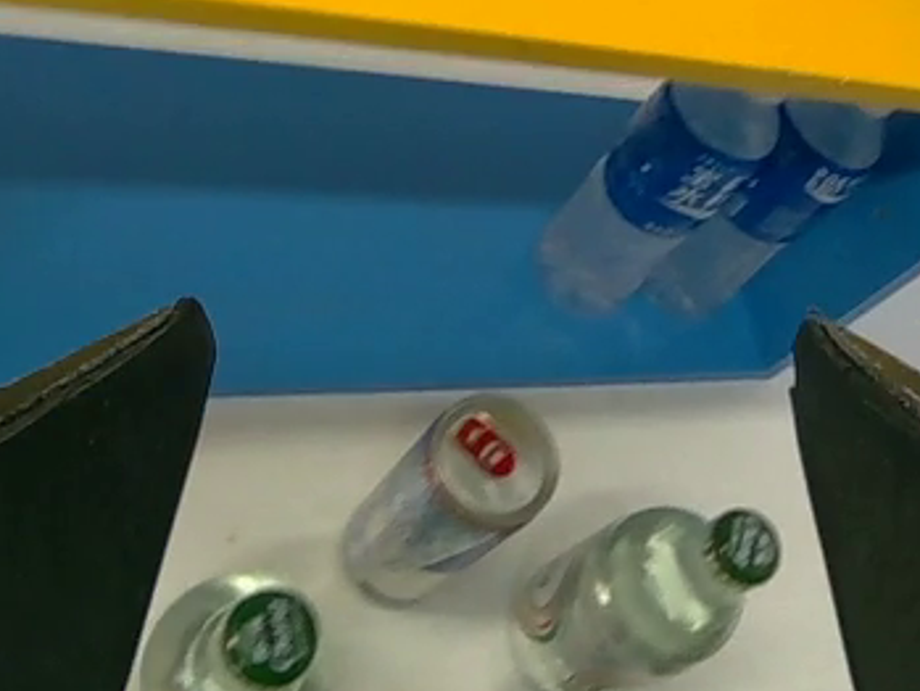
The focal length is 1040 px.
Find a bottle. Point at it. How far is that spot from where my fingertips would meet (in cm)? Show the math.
Where the fingertips would meet: at (498, 338), depth ≈ 14.9 cm
Bottle: at (639, 602), depth ≈ 39.4 cm
Forward = object depth - fingertip depth = 39.4 - 14.9 = 24.5 cm
Right of the fingertips ≈ 4.4 cm
Down from the fingertips ≈ 13.1 cm
Total distance = √(forward² + right² + down²) = √(24.5² + 4.4² + 13.1²) = 28.1 cm
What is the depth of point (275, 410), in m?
0.50
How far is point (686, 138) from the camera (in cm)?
46.5
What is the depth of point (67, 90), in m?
0.53
